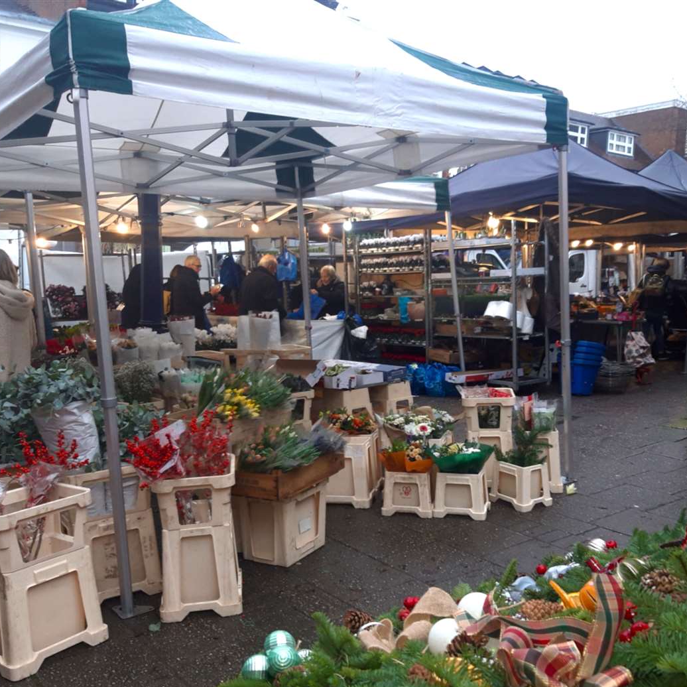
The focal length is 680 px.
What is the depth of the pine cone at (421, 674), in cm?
135.4
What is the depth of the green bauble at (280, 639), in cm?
215.0
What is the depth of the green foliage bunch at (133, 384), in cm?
473.8
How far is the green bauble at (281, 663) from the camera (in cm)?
189.4
